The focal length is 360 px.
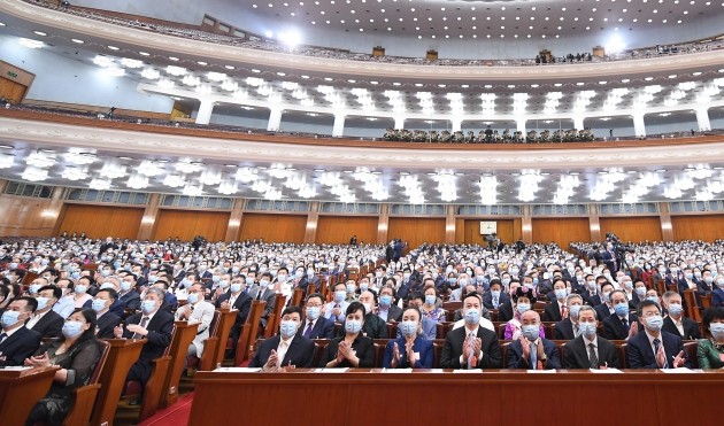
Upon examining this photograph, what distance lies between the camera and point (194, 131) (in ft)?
42.0

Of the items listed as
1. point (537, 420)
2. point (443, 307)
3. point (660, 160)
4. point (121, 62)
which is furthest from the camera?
point (121, 62)

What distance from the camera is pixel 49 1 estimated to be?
15312 millimetres

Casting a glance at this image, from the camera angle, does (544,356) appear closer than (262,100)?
Yes

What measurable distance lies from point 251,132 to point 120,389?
1237 centimetres

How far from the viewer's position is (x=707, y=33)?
61.1 ft

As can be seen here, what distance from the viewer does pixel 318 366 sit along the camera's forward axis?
2760 mm

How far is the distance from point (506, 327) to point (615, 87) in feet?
57.5

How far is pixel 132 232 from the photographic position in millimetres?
17656

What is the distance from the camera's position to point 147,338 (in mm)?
2961

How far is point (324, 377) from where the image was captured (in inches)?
69.4

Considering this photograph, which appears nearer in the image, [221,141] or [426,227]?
[221,141]

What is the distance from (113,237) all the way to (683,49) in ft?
89.2

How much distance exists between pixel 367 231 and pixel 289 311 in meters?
16.4

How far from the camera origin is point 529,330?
247cm

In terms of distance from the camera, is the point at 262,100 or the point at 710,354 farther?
the point at 262,100

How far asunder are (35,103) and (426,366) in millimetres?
20017

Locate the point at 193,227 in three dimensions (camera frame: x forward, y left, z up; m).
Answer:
(18.20, 8.62, -0.77)

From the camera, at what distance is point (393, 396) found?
175 cm

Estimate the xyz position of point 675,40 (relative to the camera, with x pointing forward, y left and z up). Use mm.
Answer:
(19359, -17061, 9392)

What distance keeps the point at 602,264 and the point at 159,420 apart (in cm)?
870

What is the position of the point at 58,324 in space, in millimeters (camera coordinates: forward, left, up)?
(3025, 2588, -949)

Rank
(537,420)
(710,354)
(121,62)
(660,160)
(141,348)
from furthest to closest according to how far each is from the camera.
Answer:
(121,62), (660,160), (141,348), (710,354), (537,420)
